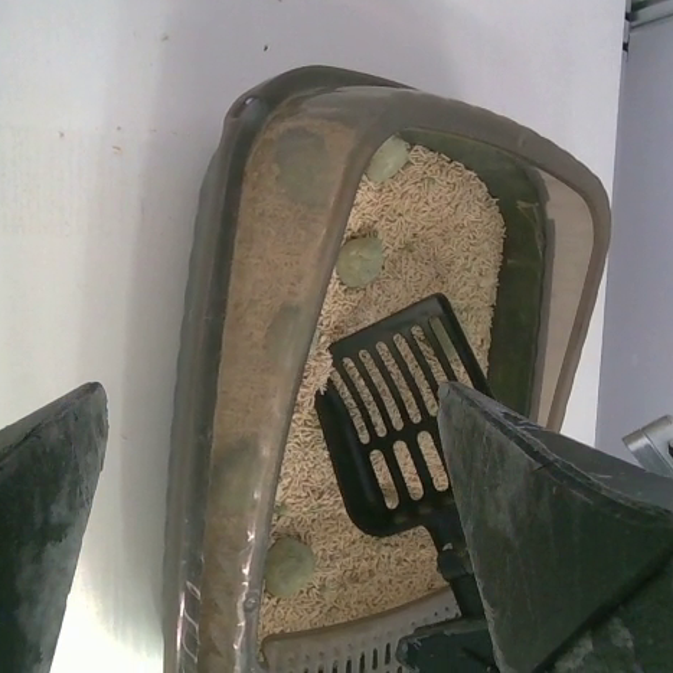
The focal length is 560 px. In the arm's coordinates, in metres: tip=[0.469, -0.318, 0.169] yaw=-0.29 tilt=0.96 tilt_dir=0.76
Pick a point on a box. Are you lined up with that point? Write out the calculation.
Box: at (206, 356)
Spot straight below the gripper: (92, 346)
Error right in the image ≈ 0.029 m
Error up in the image ≈ -0.001 m
Image right, in the arm's axes = (cos(yaw), sin(yaw)) = (cos(-0.29), sin(-0.29)) = (0.958, -0.286)
Image up, in the arm's axes = (-sin(yaw), cos(yaw)) = (0.286, 0.958)
Move = error right * image right + error up * image up = 0.029 * (0.958, -0.286) + (-0.001) * (0.286, 0.958) = (0.027, -0.009) m
Goal = tip + move = (0.469, -0.318) + (0.027, -0.009) = (0.496, -0.327) m
Length of the move = sqrt(0.027^2 + (-0.009)^2) = 0.028 m
Lined up (within 0.02 m)? 0.028 >= 0.02, so no
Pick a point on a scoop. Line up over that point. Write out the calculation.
Scoop: at (398, 415)
Spot straight below the gripper: (92, 346)
Error right in the image ≈ 0.155 m
Error up in the image ≈ -0.046 m
Image right, in the arm's axes = (cos(yaw), sin(yaw)) = (cos(-0.29), sin(-0.29)) = (0.958, -0.286)
Image up, in the arm's axes = (-sin(yaw), cos(yaw)) = (0.286, 0.958)
Move = error right * image right + error up * image up = 0.155 * (0.958, -0.286) + (-0.046) * (0.286, 0.958) = (0.135, -0.088) m
Goal = tip + move = (0.469, -0.318) + (0.135, -0.088) = (0.604, -0.406) m
Length of the move = sqrt(0.135^2 + (-0.088)^2) = 0.161 m
Lined up already (within 0.02 m)? 0.161 >= 0.02, so no
